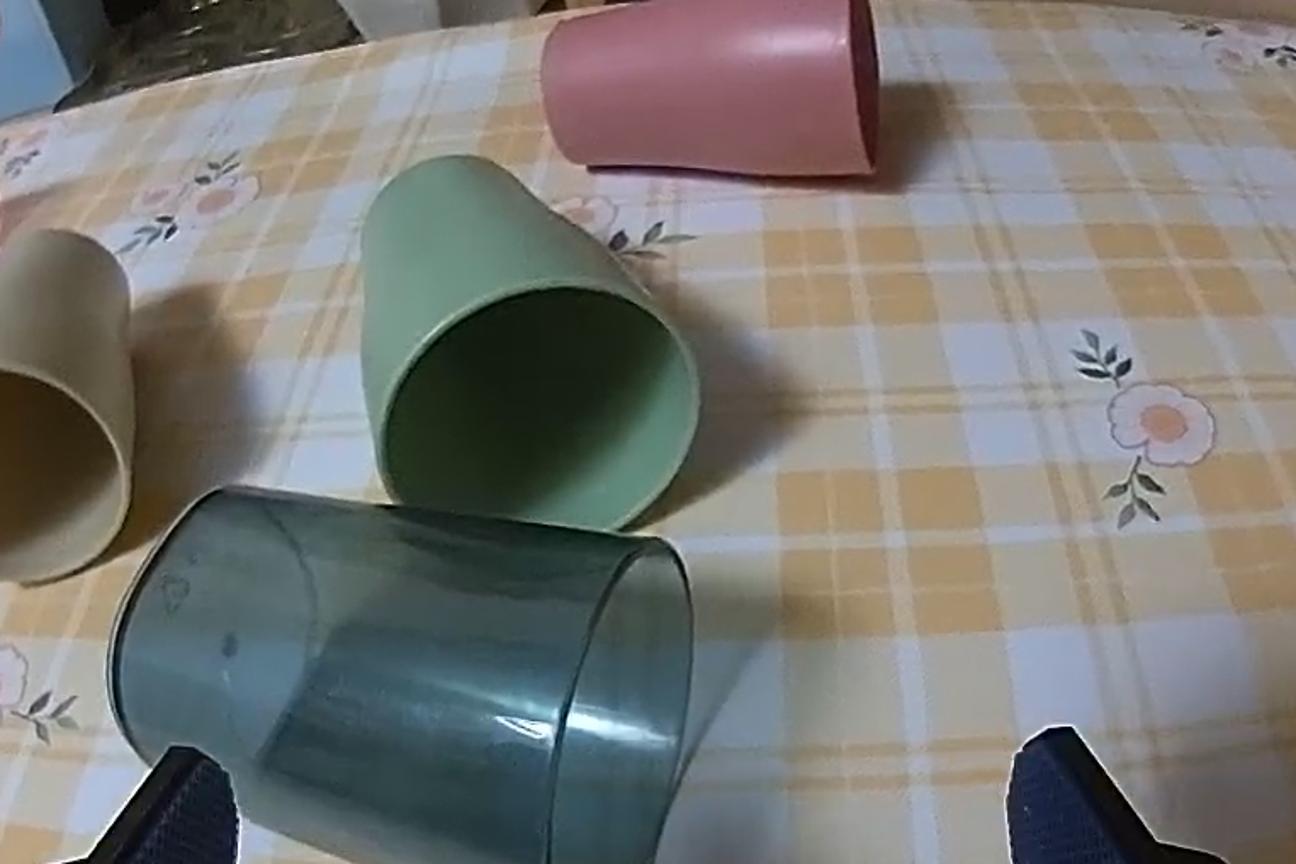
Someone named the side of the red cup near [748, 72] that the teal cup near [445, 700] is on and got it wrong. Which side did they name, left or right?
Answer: right
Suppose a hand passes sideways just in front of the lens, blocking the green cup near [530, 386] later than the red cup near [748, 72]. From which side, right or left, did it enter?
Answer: right
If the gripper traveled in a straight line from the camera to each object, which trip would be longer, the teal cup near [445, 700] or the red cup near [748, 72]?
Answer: the red cup
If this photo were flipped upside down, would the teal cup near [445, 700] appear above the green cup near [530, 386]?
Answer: yes
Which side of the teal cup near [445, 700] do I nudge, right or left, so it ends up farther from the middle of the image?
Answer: right
